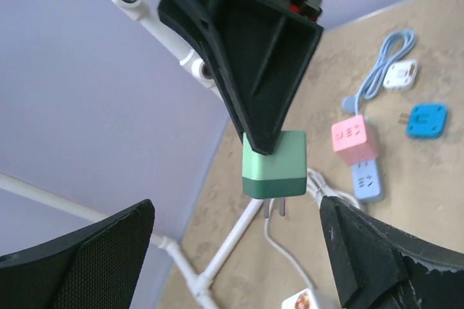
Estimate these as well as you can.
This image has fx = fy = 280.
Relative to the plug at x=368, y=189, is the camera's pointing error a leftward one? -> yes
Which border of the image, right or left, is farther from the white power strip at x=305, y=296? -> left
